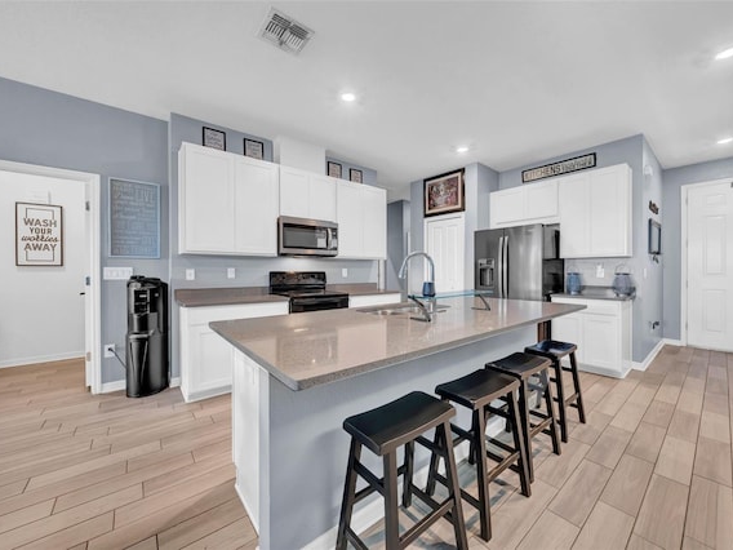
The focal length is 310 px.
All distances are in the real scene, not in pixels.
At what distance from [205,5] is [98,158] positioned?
1.99 m

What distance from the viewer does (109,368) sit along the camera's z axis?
303 centimetres

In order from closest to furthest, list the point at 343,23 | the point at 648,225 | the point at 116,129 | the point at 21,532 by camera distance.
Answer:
1. the point at 21,532
2. the point at 343,23
3. the point at 116,129
4. the point at 648,225

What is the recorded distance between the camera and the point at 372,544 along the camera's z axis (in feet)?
4.36

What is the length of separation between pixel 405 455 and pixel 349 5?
2416 mm

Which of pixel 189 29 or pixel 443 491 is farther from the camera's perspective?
pixel 189 29

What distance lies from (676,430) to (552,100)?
2.81 metres

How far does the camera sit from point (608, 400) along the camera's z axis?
2680 mm

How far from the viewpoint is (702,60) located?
85.4 inches

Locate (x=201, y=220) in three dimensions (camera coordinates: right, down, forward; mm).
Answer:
(-1557, -520, 3024)

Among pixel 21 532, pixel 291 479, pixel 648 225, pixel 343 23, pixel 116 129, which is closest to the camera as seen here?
pixel 291 479

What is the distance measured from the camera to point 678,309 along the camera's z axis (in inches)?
176

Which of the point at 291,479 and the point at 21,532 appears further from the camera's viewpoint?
the point at 21,532

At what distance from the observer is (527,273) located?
3736mm

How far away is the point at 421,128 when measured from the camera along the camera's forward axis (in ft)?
11.1

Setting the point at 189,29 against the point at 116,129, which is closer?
the point at 189,29

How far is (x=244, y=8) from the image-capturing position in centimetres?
186

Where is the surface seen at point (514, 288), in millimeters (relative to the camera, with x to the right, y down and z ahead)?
(1854, 171, 3837)

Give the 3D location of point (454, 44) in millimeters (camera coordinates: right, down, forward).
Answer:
(604, -1563, 2100)

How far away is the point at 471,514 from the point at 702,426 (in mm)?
2095

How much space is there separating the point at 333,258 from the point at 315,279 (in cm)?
40

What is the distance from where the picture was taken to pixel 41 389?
3.09 metres

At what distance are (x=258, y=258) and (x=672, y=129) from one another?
4.78 meters
